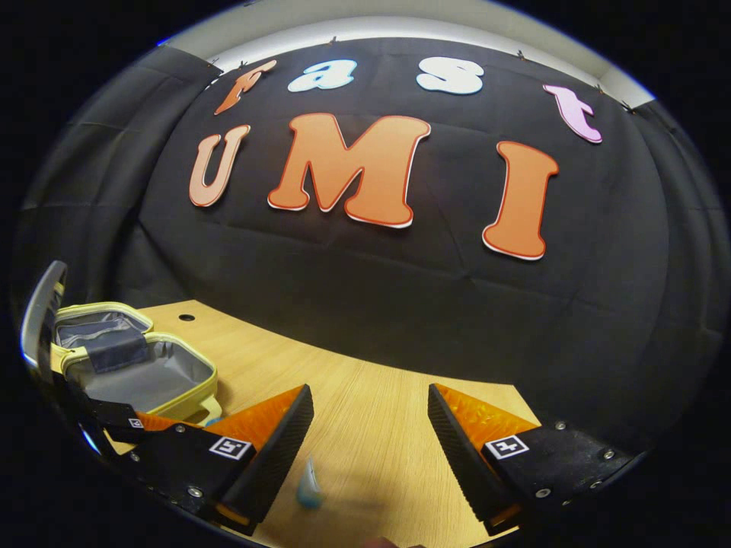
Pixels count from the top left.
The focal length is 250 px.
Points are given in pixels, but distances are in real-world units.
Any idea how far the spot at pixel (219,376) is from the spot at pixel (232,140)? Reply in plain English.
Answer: The real-world distance between the spot at pixel (219,376) and the spot at pixel (232,140) is approximately 694 mm.
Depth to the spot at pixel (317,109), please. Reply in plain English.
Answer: The estimated depth of the spot at pixel (317,109) from the camera is 487 mm.
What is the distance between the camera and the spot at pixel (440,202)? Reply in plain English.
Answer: The camera is separated from the spot at pixel (440,202) by 451 mm.
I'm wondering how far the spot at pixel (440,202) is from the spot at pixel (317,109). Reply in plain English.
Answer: Measured in 3D, the distance from the spot at pixel (317,109) to the spot at pixel (440,202) is 421 mm.
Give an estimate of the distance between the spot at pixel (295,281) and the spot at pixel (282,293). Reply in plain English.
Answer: The actual distance between the spot at pixel (295,281) and the spot at pixel (282,293) is close to 54 mm.
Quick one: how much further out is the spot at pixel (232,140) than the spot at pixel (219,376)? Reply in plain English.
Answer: Relative to the camera, the spot at pixel (232,140) is deeper than the spot at pixel (219,376) by 160 mm.
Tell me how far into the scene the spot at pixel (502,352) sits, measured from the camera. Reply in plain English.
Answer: Measured from the camera, the spot at pixel (502,352) is 485 mm away.
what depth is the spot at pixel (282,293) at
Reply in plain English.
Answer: Looking through the camera, the spot at pixel (282,293) is about 580 mm away.
